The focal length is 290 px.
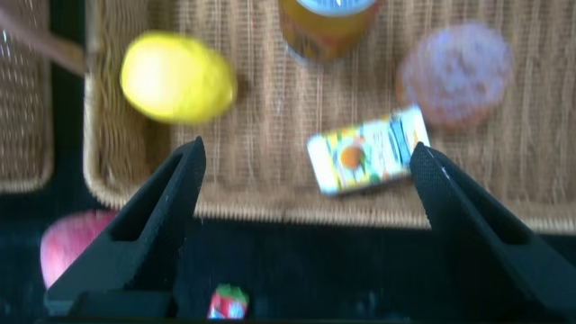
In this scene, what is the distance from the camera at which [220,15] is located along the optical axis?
246mm

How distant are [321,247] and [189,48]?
0.188 m

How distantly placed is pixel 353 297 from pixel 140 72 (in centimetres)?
24.2

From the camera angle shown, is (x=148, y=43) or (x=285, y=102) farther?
(x=285, y=102)

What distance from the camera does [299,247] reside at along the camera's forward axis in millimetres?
255

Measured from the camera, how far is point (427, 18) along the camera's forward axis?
0.239 metres

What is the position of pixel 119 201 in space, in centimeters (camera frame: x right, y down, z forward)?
(-10.9, 2.3, 18.9)

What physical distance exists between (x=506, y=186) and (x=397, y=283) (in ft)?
0.398

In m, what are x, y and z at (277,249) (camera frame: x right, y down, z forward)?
(-0.008, 0.074, 0.256)

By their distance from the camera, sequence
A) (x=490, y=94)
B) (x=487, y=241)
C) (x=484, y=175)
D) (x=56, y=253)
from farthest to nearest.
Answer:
(x=484, y=175)
(x=56, y=253)
(x=490, y=94)
(x=487, y=241)

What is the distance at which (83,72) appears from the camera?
18.6 centimetres

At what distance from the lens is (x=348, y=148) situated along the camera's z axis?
0.663ft

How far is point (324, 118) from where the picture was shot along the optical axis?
0.246 metres

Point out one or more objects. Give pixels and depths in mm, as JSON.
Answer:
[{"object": "juice box", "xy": [368, 150], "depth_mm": 201}, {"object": "pinkish bun", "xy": [457, 73], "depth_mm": 182}]

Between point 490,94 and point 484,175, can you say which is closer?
point 490,94

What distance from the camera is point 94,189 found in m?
0.190

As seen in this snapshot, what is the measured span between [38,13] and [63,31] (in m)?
0.019

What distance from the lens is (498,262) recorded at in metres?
0.074
